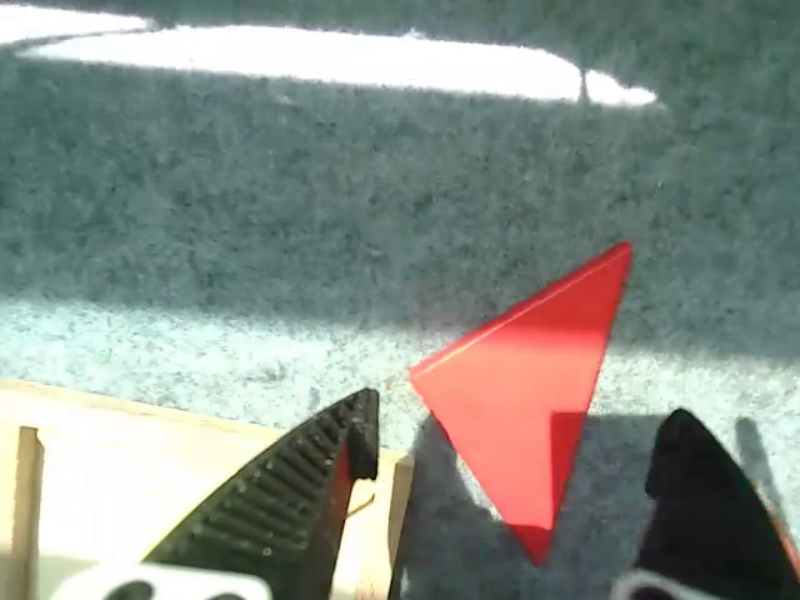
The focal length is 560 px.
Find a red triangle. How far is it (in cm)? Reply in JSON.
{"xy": [509, 390], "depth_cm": 15.6}
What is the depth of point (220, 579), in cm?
7.3
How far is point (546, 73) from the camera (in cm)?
14.8
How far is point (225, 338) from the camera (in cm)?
16.2
